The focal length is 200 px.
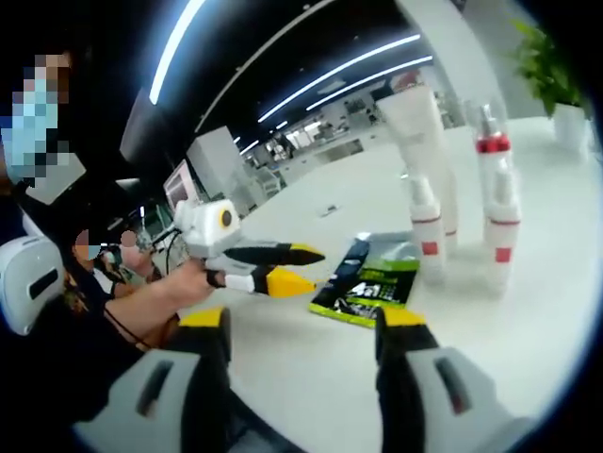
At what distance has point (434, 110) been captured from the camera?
4.93 inches

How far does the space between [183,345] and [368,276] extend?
0.705ft

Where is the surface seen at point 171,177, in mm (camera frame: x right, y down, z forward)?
(-745, -264, 952)

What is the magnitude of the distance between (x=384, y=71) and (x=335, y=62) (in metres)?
1.418

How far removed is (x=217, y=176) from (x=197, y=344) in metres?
5.025

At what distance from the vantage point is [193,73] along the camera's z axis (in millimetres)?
2060

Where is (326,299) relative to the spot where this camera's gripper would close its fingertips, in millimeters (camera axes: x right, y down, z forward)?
(21, 39, 104)

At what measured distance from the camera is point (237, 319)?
0.280m

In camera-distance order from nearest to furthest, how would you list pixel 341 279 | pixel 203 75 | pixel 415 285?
pixel 415 285, pixel 341 279, pixel 203 75

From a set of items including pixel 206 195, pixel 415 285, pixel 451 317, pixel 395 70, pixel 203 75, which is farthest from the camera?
pixel 206 195

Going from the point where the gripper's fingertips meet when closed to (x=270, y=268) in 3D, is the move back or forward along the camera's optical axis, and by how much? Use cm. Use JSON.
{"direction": "forward", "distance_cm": 8.7}

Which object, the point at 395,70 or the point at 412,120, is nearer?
the point at 412,120

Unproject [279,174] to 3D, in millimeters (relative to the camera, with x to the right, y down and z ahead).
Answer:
(-396, -921, 3610)

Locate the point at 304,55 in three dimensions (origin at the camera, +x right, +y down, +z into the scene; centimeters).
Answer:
(8.1, -323.0, 278.5)

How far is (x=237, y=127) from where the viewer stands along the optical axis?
16.653ft

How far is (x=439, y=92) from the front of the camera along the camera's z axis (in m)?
3.096

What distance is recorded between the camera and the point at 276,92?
4.081 meters

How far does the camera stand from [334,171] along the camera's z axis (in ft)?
3.012

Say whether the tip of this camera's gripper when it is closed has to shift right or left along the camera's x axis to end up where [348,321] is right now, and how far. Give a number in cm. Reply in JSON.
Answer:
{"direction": "right", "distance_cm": 3.8}

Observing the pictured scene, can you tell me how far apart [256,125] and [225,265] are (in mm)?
5726

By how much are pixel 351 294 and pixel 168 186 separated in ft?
3.963

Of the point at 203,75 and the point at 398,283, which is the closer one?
the point at 398,283

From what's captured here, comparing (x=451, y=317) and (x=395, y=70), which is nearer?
(x=451, y=317)

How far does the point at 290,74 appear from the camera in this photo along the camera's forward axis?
11.149 ft

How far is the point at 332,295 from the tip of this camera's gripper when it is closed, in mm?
114

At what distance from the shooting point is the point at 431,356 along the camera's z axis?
0.043 meters

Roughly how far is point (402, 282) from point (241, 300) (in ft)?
0.879
